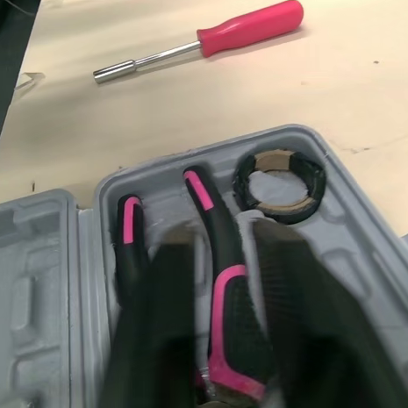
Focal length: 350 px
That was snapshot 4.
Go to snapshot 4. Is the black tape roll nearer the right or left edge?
Right.
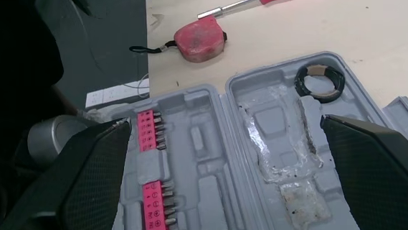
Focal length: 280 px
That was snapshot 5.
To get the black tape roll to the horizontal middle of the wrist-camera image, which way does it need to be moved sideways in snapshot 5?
Left.
